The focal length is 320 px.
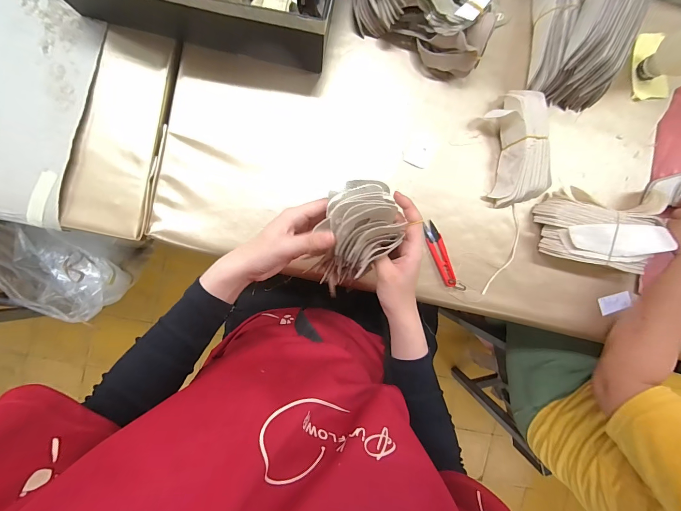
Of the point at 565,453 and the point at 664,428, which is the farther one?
the point at 565,453

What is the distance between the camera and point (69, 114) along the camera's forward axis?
0.42 m

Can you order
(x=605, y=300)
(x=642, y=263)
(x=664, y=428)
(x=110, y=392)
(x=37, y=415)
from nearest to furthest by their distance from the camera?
1. (x=37, y=415)
2. (x=110, y=392)
3. (x=664, y=428)
4. (x=642, y=263)
5. (x=605, y=300)

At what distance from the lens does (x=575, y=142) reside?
48.4cm

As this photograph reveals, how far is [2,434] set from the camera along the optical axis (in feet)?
0.73

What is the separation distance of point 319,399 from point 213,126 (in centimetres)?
39.3

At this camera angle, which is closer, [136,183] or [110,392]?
[110,392]

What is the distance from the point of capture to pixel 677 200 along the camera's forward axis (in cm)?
47.5

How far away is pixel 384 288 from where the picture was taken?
36.6 cm

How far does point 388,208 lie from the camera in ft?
1.08

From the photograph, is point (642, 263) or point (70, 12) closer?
point (70, 12)

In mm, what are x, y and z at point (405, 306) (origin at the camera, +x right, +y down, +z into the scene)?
(78, 61, 382)

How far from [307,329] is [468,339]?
0.93 m

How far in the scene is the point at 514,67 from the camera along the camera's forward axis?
18.68 inches

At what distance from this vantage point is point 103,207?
0.43 metres

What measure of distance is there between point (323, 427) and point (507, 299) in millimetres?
359

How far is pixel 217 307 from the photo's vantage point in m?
0.36

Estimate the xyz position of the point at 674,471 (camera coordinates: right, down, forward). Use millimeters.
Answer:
(393, 254, 373)

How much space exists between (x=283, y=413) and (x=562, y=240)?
1.456ft

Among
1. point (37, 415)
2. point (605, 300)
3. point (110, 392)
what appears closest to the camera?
point (37, 415)

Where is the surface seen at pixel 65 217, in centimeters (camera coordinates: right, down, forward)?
(-37.3, -5.2, 43.0)

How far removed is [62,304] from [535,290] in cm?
78.9

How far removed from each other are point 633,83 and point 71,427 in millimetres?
816
